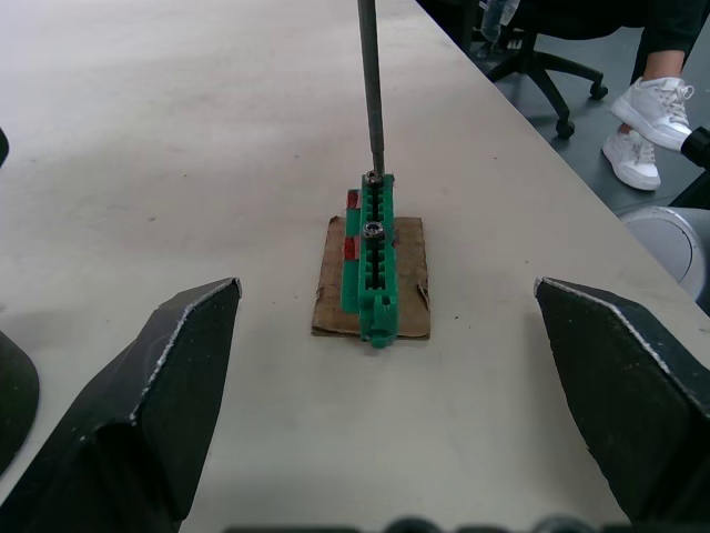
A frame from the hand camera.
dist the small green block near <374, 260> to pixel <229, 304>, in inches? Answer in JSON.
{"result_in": 1.4}
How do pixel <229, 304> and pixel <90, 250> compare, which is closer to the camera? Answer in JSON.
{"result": "pixel <229, 304>"}
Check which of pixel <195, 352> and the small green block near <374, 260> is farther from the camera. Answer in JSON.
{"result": "small green block near <374, 260>"}
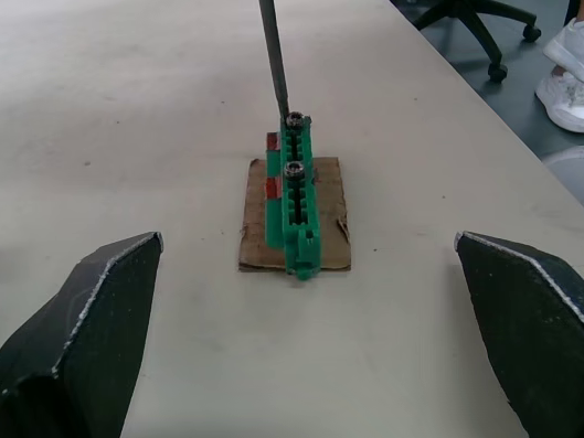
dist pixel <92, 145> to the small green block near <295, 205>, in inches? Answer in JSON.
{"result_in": 3.1}
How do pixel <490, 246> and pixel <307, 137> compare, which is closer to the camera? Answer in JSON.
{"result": "pixel <490, 246>"}
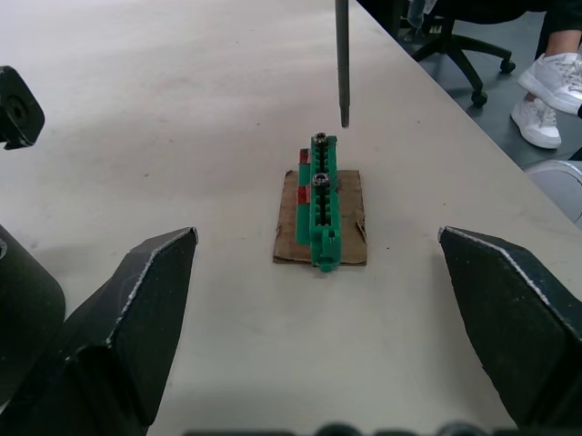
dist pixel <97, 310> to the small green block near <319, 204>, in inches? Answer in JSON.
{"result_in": 2.6}
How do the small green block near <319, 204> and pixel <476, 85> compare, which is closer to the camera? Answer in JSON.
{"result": "small green block near <319, 204>"}
